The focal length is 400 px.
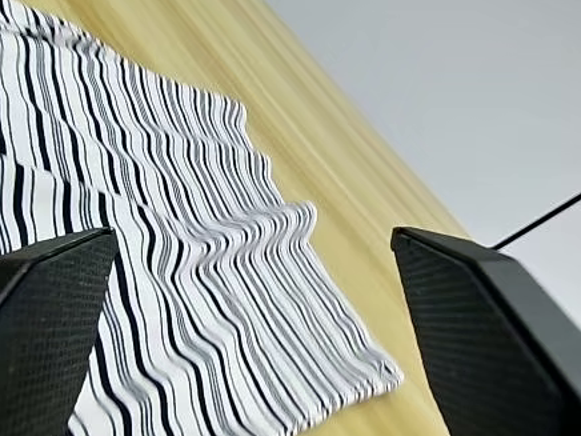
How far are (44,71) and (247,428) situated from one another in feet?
0.745

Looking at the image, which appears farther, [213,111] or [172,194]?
[213,111]

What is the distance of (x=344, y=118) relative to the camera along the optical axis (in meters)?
0.658

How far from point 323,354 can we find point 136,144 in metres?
0.173

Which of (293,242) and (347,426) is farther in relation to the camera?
(293,242)

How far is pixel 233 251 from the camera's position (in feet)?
0.789

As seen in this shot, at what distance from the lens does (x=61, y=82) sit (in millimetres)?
239

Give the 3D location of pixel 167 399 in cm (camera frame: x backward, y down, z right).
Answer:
(-15.2, 6.9, -4.7)

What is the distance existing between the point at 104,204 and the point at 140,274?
4.0 cm

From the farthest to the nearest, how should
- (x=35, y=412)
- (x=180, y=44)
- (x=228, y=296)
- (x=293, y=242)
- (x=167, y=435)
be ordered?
(x=180, y=44), (x=293, y=242), (x=228, y=296), (x=167, y=435), (x=35, y=412)

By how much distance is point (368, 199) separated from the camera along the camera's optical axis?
0.508m

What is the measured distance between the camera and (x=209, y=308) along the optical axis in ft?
0.656

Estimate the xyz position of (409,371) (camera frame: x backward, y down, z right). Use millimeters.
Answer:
(-299, 110, 85)

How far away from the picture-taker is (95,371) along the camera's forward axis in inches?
5.59

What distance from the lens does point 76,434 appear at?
12.4 centimetres

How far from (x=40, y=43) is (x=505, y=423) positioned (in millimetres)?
294

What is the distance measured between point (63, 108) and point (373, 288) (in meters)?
0.267

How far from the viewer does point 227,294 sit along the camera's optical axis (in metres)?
0.217

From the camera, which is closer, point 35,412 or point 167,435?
point 35,412

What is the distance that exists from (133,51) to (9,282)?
0.322 metres

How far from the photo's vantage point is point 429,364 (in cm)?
8.9

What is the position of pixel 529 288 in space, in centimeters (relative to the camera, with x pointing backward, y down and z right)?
(-6.7, 1.1, 3.7)

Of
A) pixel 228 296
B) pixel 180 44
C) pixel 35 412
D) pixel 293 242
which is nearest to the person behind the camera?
pixel 35 412
